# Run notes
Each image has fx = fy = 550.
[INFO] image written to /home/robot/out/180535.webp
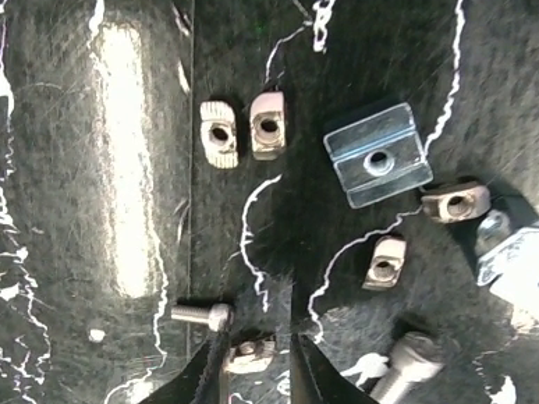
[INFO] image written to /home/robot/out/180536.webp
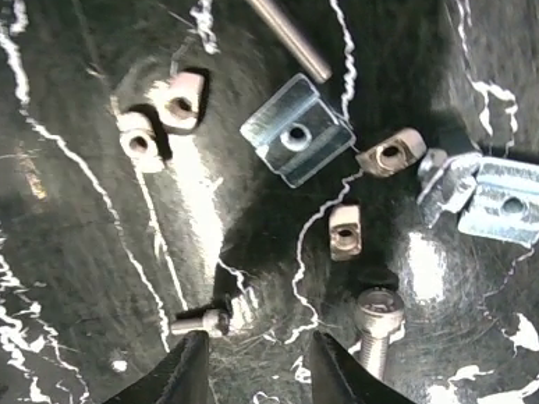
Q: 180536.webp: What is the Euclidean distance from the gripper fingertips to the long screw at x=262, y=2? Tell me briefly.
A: I'd put it at 84 millimetres.
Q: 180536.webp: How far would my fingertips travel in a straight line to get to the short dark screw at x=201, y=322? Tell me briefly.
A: About 21 millimetres straight-line.
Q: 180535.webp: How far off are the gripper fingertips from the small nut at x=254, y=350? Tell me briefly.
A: It's 11 millimetres.
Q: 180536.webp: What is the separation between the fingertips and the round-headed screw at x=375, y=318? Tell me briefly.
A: Distance is 32 millimetres.
